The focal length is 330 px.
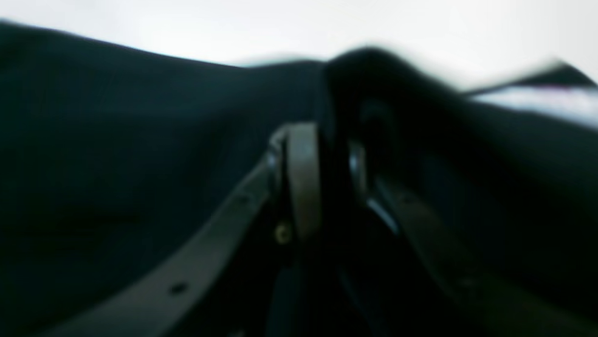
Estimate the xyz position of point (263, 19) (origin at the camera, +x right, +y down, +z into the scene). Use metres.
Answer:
(-0.025, -0.106, 0.243)

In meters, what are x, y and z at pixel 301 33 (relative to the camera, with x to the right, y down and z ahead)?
(0.003, -0.096, 0.239)

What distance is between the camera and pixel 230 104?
0.212 meters

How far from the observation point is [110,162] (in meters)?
0.214

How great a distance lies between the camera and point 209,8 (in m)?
0.247

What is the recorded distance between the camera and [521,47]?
22.6cm

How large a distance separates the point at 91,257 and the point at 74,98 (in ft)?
0.328

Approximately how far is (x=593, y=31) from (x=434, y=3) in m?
0.119

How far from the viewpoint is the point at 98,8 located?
0.250m

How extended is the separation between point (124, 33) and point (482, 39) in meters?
0.252

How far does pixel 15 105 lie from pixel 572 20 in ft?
1.267

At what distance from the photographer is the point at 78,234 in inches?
8.11

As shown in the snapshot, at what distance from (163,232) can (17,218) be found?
8.5cm

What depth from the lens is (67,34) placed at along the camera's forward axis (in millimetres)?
238

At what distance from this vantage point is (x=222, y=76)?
0.222 meters

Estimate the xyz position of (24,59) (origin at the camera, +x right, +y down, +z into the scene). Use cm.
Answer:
(-17.7, -7.0, 23.0)

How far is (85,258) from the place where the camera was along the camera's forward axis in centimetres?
20.4

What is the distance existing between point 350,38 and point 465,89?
88mm
